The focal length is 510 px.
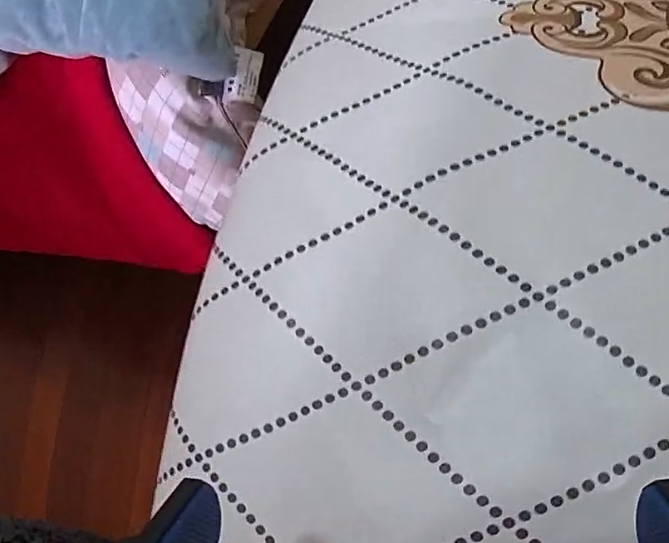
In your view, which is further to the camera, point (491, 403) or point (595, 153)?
point (595, 153)

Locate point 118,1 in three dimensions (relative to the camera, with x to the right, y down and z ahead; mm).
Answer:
(-148, -178, 280)

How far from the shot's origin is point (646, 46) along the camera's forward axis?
17.1 centimetres

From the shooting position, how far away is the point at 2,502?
2.831 ft

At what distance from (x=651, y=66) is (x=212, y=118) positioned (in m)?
0.302

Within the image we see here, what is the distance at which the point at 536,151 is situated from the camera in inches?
6.65

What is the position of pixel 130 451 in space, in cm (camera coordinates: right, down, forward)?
(-35.5, 28.6, 77.2)

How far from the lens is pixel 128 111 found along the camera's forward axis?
375 millimetres

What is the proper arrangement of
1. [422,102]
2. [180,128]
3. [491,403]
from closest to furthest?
[491,403]
[422,102]
[180,128]

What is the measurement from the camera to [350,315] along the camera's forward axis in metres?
0.170

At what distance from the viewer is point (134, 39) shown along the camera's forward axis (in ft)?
0.986

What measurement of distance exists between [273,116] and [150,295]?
732 mm

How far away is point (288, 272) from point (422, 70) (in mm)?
105

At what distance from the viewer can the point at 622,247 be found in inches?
5.57

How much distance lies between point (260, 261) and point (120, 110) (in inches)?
10.74

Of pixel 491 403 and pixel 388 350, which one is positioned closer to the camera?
pixel 491 403

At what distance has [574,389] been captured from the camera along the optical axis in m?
0.130

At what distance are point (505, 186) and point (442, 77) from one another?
0.065 m

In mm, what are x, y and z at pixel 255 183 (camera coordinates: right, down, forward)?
(-34, -38, 216)

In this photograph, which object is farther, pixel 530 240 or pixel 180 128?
pixel 180 128

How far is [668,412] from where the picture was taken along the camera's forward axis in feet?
0.378

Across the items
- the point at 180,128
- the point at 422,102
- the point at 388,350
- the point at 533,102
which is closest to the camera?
the point at 388,350

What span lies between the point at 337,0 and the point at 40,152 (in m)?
0.370
